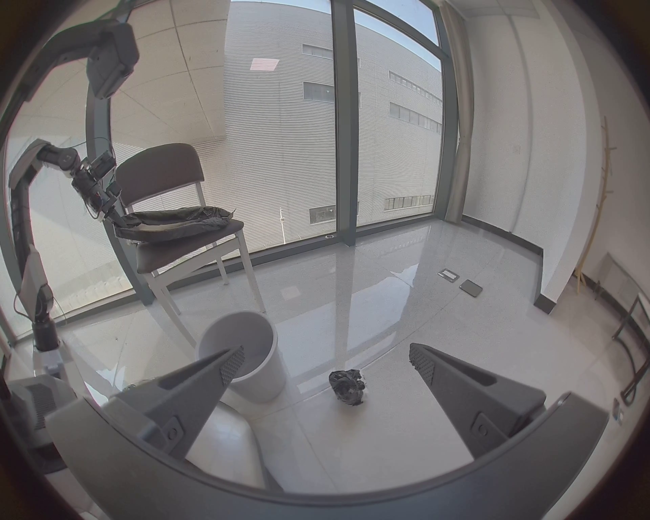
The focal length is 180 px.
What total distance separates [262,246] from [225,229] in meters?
0.684

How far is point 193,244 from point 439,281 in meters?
1.211

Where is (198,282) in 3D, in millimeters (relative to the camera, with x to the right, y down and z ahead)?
(-812, 136, 976)

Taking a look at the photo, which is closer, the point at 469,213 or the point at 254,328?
the point at 254,328

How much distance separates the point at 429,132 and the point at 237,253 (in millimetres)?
2234

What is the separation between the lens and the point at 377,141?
4.091ft

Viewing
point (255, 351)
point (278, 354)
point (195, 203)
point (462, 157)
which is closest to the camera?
point (278, 354)

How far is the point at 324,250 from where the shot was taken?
1.306m

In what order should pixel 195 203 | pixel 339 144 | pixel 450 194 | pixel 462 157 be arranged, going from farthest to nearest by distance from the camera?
pixel 450 194 > pixel 462 157 > pixel 339 144 > pixel 195 203

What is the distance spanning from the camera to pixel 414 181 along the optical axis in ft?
5.456

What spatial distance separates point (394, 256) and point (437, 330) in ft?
2.167

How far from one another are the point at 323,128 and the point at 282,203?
603 mm

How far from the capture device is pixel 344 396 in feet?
1.279

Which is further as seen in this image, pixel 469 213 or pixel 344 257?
pixel 469 213

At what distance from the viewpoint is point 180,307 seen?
30.81 inches

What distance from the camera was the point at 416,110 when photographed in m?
1.267

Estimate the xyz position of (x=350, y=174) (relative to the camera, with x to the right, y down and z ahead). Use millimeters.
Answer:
(171, -580, 1088)

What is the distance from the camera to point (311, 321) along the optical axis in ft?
2.452

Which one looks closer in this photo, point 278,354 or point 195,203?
point 278,354

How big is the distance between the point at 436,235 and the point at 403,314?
1185mm

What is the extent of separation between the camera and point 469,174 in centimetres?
168.0

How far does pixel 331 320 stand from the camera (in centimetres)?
74.7

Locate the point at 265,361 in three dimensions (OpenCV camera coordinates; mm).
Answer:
(-135, 228, 354)
